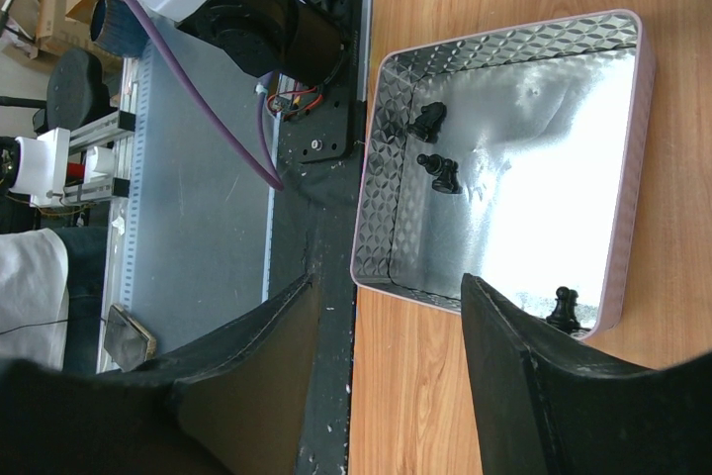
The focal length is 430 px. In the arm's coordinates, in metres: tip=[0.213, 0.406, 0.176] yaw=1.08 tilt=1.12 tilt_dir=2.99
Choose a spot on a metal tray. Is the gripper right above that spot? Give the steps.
Metal tray: pixel (540, 84)
Where the gripper would land: (525, 288)
Gap right in the picture ~ 0.019 m
Gap up in the picture ~ 0.135 m
Picture right, in the arm's axes = (cos(yaw), sin(yaw)) = (cos(1.08), sin(1.08)) = (0.471, 0.882)
Picture up, in the arm's axes = (-sin(yaw), cos(yaw)) = (-0.882, 0.471)
Move = gap right * picture right + gap up * picture up = 0.019 * (0.471, 0.882) + 0.135 * (-0.882, 0.471) = (-0.110, 0.080) m
Target = tip + move = (0.213, 0.406) + (-0.110, 0.080) = (0.103, 0.486) m
Distance to move = sqrt((-0.110)**2 + 0.080**2) = 0.136 m
Lined up (within 0.02 m)? 0.136 >= 0.02, so no
